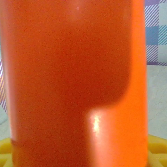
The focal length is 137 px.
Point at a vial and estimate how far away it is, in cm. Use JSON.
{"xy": [74, 83], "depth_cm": 4.6}
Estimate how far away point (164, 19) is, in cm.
57.9
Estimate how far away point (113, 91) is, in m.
0.048
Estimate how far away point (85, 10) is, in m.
0.044
